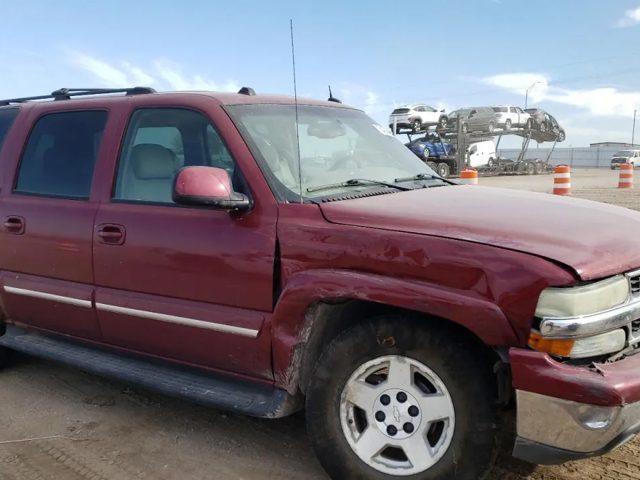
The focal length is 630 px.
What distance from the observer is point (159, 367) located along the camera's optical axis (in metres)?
3.61

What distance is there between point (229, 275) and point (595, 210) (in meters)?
1.88

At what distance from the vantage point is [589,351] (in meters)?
2.48

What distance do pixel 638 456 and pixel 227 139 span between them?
270cm

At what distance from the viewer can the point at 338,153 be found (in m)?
3.66

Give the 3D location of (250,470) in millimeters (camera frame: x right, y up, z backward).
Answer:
(-365, -1204, -3221)

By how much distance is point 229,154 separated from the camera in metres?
3.29

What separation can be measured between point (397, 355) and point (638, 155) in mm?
52710

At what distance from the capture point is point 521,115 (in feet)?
108

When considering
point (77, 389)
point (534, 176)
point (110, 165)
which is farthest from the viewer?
point (534, 176)

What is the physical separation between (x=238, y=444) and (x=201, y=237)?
122 centimetres

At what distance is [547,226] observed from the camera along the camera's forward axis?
276 cm

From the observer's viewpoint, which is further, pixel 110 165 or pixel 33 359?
pixel 33 359

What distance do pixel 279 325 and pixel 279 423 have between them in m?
1.05

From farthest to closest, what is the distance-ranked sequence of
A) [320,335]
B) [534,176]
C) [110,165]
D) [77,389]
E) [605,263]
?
[534,176]
[77,389]
[110,165]
[320,335]
[605,263]

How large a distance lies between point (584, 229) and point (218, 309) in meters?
1.78

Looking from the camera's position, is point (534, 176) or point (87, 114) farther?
point (534, 176)

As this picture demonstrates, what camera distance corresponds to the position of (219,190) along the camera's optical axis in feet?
9.74

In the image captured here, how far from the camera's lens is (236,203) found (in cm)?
302

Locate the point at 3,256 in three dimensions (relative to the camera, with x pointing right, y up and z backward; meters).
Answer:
(-2.19, -0.11, -4.22)

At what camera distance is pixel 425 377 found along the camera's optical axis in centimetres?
277

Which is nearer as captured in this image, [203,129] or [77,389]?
[203,129]

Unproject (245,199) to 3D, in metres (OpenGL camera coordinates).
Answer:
(-0.37, 0.20, -3.08)
